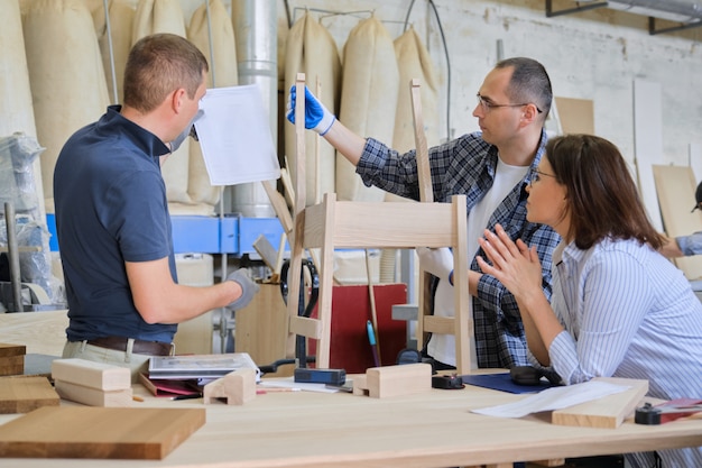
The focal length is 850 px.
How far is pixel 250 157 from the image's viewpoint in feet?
8.18

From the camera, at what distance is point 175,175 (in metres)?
4.88

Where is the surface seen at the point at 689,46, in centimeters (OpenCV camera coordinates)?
(325, -180, 819)

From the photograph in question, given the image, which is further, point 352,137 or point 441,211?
point 352,137

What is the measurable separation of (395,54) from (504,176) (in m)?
3.36

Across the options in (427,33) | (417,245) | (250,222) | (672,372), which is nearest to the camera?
(672,372)

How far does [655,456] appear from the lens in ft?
5.89

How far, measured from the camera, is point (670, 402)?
1634mm

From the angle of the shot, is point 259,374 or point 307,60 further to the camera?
point 307,60

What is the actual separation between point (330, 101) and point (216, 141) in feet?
10.5

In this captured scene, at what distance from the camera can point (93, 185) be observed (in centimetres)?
187

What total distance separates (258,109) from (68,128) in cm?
234

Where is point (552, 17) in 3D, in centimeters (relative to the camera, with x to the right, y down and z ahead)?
(169, -181, 713)

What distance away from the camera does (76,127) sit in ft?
14.8

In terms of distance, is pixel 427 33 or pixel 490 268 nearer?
pixel 490 268

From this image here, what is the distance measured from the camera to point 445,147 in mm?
2773

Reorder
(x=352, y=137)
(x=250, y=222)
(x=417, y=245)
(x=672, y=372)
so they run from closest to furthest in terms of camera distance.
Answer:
(x=672, y=372) < (x=417, y=245) < (x=352, y=137) < (x=250, y=222)

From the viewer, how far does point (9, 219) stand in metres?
3.37

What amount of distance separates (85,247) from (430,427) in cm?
91

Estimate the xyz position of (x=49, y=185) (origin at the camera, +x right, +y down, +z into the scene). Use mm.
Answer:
(-1628, -261, 4602)

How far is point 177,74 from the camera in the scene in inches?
79.7

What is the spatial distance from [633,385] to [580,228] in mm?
414

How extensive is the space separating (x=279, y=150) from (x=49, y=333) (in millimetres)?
2773
